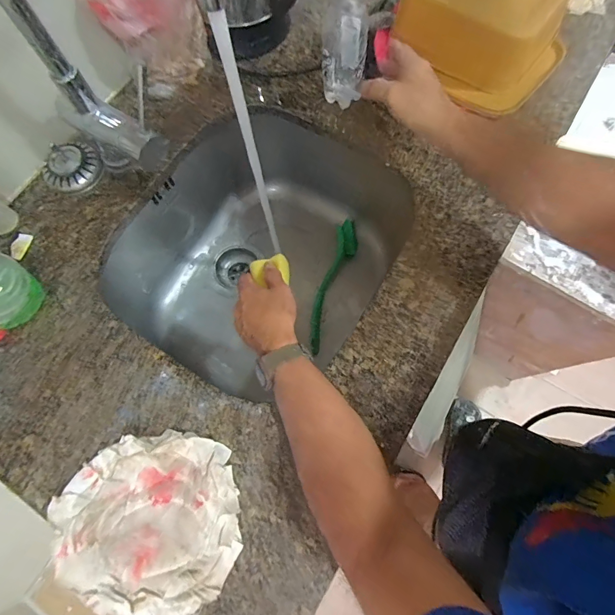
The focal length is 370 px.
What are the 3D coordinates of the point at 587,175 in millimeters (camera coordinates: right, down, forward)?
(243, -114, 322)

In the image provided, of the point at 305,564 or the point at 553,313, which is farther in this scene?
the point at 553,313

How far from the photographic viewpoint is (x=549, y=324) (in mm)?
883

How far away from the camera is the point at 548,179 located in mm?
337

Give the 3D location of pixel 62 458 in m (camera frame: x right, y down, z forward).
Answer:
(-0.269, 0.165, 0.407)

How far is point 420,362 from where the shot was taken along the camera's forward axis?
0.42 m

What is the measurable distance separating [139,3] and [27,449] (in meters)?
0.54

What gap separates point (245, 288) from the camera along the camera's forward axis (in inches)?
17.79

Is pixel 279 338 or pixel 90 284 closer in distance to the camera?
pixel 279 338

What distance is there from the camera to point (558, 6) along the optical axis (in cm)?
44.8

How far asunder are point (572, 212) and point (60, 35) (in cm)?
63.3

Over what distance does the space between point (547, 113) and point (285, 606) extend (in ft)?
2.26

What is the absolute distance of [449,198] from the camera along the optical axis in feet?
1.59

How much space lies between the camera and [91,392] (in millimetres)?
429

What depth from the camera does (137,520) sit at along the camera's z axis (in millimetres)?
368

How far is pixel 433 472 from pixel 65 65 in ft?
4.10

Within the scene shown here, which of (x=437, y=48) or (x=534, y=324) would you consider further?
(x=534, y=324)

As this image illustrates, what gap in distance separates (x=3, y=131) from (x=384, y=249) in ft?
1.88

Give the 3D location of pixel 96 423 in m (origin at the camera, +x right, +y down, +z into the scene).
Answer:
(-0.238, 0.130, 0.419)

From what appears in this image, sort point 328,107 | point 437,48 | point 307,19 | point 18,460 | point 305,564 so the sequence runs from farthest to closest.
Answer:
point 307,19
point 328,107
point 437,48
point 18,460
point 305,564

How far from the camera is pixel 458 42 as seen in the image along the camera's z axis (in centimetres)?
46.2

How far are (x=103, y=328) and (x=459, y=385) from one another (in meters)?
1.15

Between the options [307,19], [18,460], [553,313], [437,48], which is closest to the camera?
[18,460]
